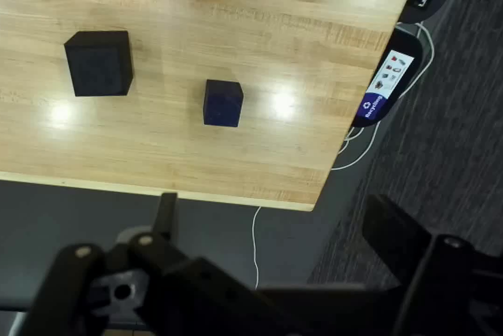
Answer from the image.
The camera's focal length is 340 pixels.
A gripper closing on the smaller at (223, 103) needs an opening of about two inches.
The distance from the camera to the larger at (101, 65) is sixteen inches.
